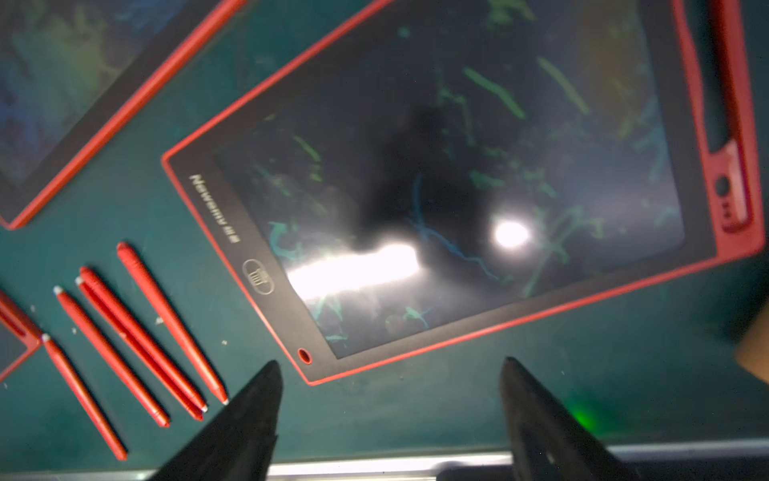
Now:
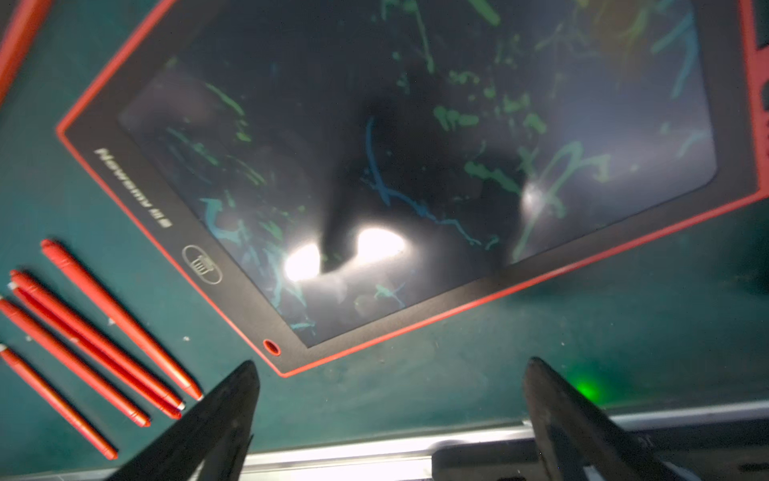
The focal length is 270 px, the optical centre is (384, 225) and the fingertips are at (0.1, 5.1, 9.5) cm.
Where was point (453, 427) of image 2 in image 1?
[460, 447]
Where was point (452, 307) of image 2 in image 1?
[469, 332]
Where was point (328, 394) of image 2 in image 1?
[347, 406]
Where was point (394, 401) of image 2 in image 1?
[407, 417]
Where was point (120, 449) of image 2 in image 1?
[130, 450]
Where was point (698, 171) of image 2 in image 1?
[671, 237]
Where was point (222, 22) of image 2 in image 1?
[316, 94]
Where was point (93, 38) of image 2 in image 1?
[212, 94]
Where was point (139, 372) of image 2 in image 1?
[173, 371]
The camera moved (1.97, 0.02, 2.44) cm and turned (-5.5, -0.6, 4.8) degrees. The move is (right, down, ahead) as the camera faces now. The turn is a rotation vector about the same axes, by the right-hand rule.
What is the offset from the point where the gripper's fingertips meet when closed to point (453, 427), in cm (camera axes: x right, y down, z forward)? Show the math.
Match in image 1: (460, 447)
Lens distortion: small
With the camera's turn undone = (460, 447) rotated by (5.5, 0.6, -4.8) degrees = (474, 401)
Shift in y = 401 - 427 = -26 px
Pixels from centre = 401 - 225 = 176 px
Depth = (focal length * move down - pixels from centre * move ahead) / shift = (270 * 0.02 - 176 * 2.44) / (-26) = (5.4 - 429.44) / (-26) = -424.04 / (-26) = 16.3 cm
Right of the camera ~ 4.2 cm
Down from the camera ~ 11.4 cm
From the fingertips = (right, down, depth) - fingertips = (4.2, 11.4, 16.3) - (0.1, 5.1, 9.5) = (4.1, 6.3, 6.8) cm
Would the fingertips close on that exact spot? no
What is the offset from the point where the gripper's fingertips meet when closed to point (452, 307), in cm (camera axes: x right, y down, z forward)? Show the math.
Match in image 1: (469, 332)
Lens distortion: small
With the camera's turn undone = (469, 332) rotated by (5.5, 0.6, -4.8) degrees = (477, 296)
Shift in x = 477 - 452 = 25 px
Pixels from centre = 477 - 384 = 93 px
Depth = (focal length * move right - pixels from centre * move ahead) / shift = (270 * 1.97 - 93 * 2.44) / 25 = (531.9 - 226.92) / 25 = 304.98 / 25 = 12.2 cm
Right of the camera ~ 3.1 cm
Down from the camera ~ 3.5 cm
From the fingertips = (right, down, depth) - fingertips = (3.1, 3.5, 12.2) - (0.1, 5.1, 9.5) = (3.0, -1.6, 2.7) cm
Would the fingertips close on that exact spot? no
